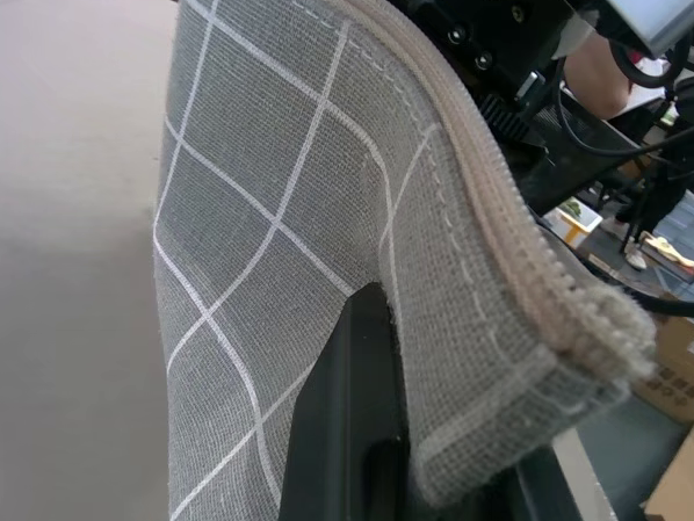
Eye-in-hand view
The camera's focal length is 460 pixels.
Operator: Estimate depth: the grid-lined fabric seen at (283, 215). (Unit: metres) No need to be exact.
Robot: 0.11 metres from the camera.
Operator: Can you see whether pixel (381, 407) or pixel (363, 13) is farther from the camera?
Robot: Farther: pixel (363, 13)
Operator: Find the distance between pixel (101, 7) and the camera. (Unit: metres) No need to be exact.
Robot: 0.37 metres, roughly.
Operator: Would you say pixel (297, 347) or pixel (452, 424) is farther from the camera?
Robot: I think pixel (297, 347).
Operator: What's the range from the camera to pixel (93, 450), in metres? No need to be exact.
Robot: About 0.12 metres from the camera.
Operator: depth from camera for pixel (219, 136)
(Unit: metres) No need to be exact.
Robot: That's 0.12 metres.
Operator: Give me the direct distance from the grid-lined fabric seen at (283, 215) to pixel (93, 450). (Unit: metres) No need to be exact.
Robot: Around 0.08 metres, point to point.
